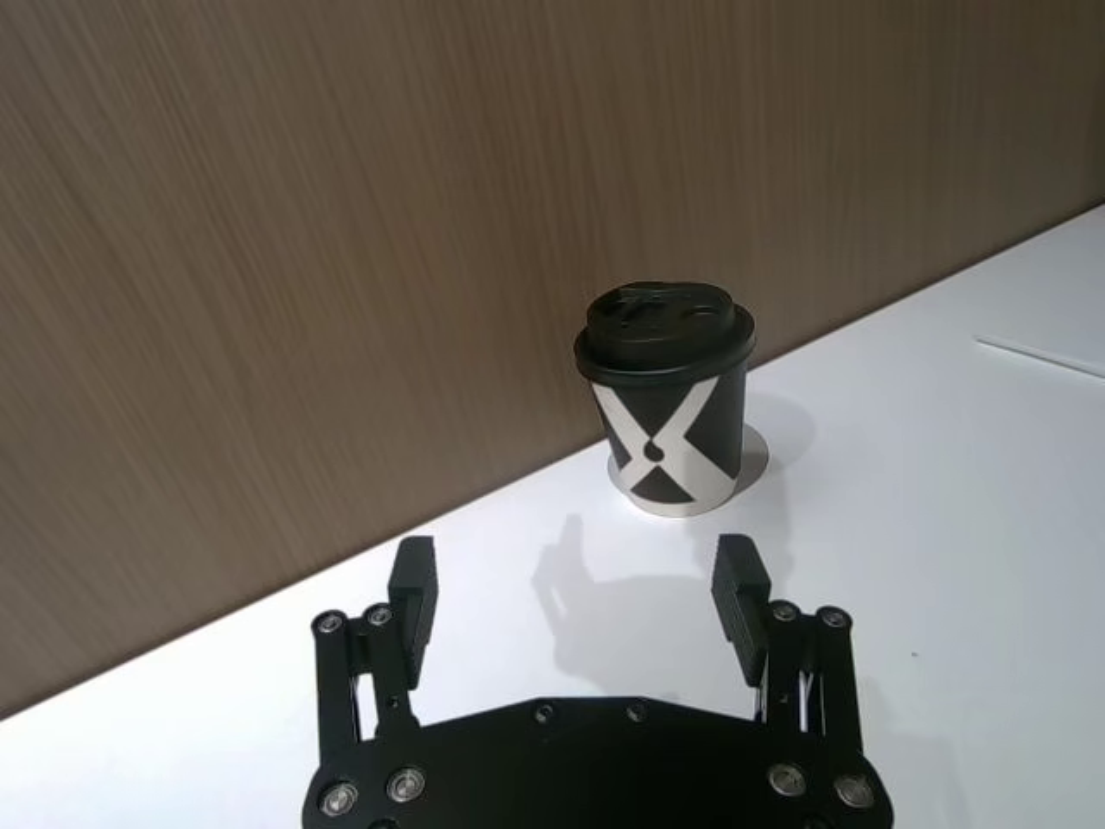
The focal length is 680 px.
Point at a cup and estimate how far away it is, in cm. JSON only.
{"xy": [662, 346], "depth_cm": 30.3}
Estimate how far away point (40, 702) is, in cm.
34.3
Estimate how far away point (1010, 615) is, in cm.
26.7
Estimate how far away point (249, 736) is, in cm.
29.6
